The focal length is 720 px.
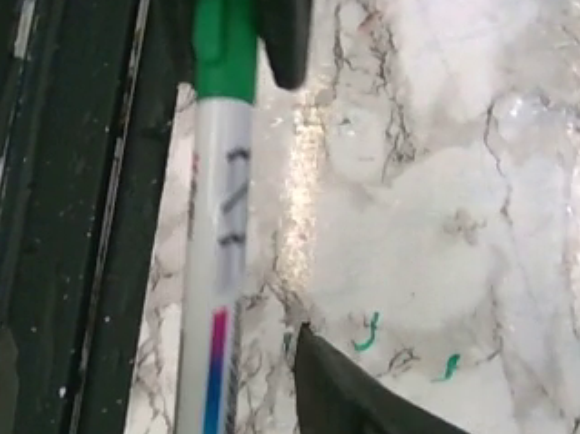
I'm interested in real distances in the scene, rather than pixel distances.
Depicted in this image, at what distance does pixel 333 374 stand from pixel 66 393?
0.862 ft

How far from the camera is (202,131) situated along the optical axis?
0.123m

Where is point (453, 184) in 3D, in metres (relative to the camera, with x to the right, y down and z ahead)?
(0.068, -0.013, 0.318)

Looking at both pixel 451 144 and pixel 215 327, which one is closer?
pixel 215 327

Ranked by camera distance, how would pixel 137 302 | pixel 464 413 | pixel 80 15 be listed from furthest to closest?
pixel 80 15 > pixel 137 302 > pixel 464 413

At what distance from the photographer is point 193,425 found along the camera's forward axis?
0.376ft

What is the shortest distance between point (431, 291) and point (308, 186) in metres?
0.072

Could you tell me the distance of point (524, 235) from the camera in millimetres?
306

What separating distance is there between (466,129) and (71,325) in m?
0.209

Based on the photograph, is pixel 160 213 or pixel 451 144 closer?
pixel 451 144

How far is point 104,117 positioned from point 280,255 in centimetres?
12.5

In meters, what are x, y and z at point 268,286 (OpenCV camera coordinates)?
(-0.010, 0.032, 0.328)

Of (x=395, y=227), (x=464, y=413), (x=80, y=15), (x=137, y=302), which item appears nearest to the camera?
(x=464, y=413)

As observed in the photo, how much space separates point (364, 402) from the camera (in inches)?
4.16

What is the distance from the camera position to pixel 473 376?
299mm

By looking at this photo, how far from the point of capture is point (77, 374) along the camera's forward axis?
1.144ft

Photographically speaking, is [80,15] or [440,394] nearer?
[440,394]

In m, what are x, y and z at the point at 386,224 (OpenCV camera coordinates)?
(0.041, 0.004, 0.321)

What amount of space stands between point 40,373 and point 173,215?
10.7 cm

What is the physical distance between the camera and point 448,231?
31.4cm

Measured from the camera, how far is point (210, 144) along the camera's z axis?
12.2cm

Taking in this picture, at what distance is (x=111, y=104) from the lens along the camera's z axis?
373mm

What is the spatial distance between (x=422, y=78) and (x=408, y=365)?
127mm
